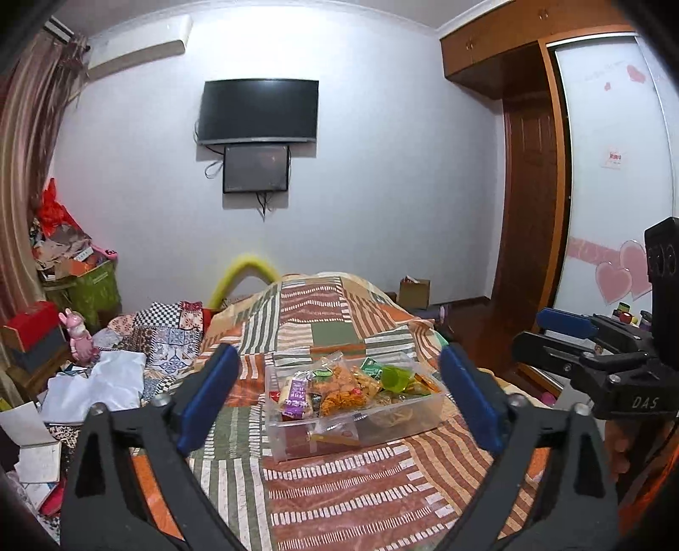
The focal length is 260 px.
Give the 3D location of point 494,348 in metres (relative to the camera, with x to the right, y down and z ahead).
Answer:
(1.111, 0.537, 1.589)

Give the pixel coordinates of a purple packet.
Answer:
[297,392]

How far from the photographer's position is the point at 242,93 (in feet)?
3.981

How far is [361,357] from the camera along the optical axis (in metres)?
0.535

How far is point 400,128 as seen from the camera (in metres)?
1.625

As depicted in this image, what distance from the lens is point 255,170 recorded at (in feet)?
4.536

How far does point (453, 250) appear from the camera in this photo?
6.737 ft

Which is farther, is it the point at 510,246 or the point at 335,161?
the point at 510,246

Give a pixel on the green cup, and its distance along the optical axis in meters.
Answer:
[395, 376], 0.378 meters

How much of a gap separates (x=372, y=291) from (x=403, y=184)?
1113 mm

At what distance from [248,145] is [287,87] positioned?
443 mm

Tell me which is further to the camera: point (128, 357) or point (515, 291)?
point (515, 291)

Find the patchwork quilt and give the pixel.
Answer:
(340, 500)

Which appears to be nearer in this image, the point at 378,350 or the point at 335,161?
the point at 378,350

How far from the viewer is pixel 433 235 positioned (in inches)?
76.60

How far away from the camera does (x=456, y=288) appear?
219.1cm

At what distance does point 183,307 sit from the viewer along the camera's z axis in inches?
37.51

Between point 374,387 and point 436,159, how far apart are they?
1893 millimetres

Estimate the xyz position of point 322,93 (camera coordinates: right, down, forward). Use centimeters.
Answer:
(-11.5, -118.4, 140.8)

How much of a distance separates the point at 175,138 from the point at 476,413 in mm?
1810

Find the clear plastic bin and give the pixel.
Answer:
[399, 418]
